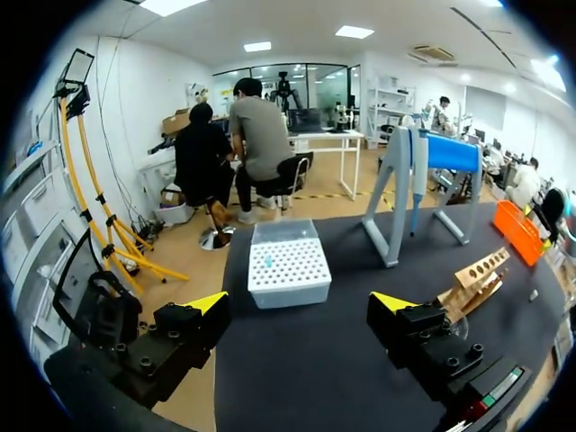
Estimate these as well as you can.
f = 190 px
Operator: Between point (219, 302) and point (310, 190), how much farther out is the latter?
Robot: 2.20m
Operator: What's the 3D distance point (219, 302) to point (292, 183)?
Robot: 1.17m
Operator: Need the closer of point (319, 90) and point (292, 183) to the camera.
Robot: point (292, 183)
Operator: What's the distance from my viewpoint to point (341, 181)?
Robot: 2.34m
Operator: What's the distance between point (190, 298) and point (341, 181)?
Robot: 2.08m
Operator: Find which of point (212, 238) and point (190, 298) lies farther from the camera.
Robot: point (212, 238)
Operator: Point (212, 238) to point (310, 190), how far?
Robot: 1.26m
